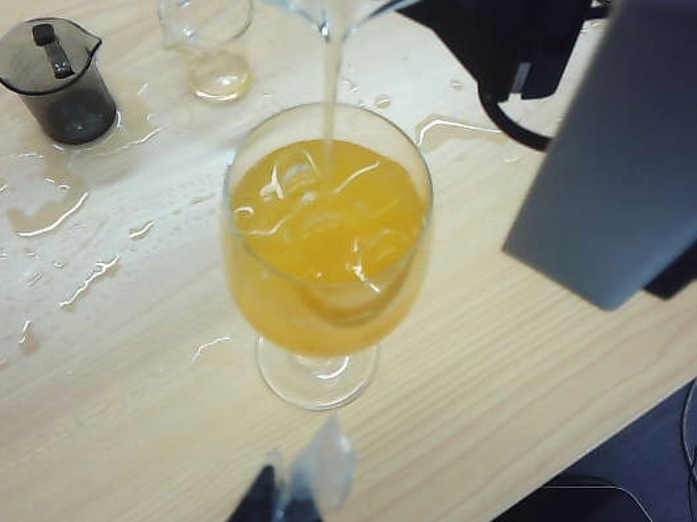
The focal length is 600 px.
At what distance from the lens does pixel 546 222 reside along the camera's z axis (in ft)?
0.31

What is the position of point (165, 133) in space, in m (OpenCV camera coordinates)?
(-0.128, -0.089, 0.413)

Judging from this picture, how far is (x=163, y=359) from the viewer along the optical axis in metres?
0.35

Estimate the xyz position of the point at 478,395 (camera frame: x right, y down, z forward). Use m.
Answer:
(0.077, 0.080, 0.357)

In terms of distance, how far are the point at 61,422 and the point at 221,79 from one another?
0.25 metres

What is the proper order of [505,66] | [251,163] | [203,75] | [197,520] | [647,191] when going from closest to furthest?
[647,191], [505,66], [251,163], [197,520], [203,75]

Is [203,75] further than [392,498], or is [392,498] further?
[203,75]

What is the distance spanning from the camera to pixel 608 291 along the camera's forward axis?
0.323 feet

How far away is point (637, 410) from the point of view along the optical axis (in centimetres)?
35.9

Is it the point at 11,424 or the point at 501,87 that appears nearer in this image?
the point at 501,87

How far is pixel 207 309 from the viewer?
0.37 meters

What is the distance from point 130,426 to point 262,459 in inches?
3.03

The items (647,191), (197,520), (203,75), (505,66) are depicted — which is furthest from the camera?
(203,75)

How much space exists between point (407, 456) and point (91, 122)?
291 mm

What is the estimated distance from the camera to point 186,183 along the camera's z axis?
399 millimetres

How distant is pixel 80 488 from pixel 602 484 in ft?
2.73

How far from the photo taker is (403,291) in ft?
0.66

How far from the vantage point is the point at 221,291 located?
0.37 metres

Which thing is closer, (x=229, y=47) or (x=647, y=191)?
(x=647, y=191)

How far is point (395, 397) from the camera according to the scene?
0.35 meters

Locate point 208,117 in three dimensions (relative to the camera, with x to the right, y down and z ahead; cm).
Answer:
(-9.9, -10.2, 42.0)

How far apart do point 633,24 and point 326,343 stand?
0.16 meters

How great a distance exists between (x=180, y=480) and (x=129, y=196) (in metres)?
0.18
